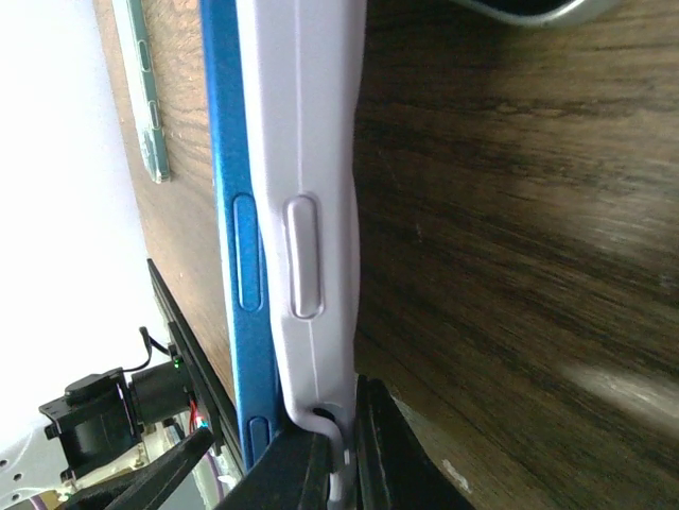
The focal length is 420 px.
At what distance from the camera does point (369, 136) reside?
0.335 ft

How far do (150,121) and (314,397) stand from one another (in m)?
0.319

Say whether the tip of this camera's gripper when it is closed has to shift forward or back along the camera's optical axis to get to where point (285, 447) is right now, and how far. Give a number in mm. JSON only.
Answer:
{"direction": "back", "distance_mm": 32}

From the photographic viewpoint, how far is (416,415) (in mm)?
114

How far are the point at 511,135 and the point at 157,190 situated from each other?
1.358ft

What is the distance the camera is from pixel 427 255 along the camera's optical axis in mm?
95

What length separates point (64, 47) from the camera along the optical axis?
571 millimetres

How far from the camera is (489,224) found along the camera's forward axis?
0.078m

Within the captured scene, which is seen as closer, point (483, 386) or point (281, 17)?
point (281, 17)

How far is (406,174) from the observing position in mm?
94

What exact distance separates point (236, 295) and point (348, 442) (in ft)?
0.107

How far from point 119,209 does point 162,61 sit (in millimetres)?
474

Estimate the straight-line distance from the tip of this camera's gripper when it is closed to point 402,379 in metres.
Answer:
0.026

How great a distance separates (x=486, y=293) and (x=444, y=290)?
0.039ft

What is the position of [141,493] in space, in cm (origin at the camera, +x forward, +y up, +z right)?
(10.2, -5.9, -4.9)

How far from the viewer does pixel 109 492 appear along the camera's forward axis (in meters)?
0.134

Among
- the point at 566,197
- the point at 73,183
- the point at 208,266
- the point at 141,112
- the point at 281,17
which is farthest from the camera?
the point at 73,183

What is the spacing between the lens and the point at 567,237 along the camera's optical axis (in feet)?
0.214

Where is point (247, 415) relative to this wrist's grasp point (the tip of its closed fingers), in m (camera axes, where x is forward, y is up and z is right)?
(-0.024, 0.007, -0.017)

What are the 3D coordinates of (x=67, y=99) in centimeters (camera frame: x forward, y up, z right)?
(59.2, 22.5, -39.1)

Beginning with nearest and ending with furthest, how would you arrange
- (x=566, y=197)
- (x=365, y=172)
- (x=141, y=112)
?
(x=566, y=197) < (x=365, y=172) < (x=141, y=112)

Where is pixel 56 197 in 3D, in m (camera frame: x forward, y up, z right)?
(0.624, 0.088, -0.427)

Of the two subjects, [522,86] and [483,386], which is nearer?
[522,86]

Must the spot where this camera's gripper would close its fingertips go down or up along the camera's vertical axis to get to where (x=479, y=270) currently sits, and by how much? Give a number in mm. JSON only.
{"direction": "up", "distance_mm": 31}

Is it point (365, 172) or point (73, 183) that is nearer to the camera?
point (365, 172)

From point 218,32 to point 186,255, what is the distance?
343 mm

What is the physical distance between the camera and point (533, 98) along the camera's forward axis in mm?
64
